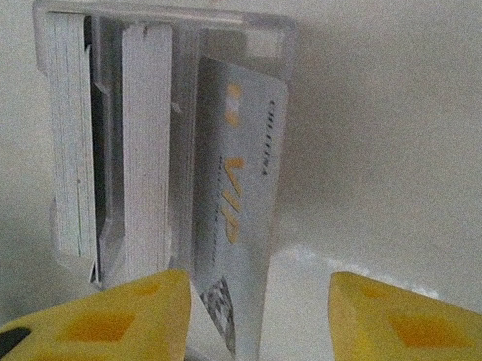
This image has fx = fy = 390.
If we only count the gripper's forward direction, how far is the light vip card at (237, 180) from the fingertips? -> Around 1 inch.
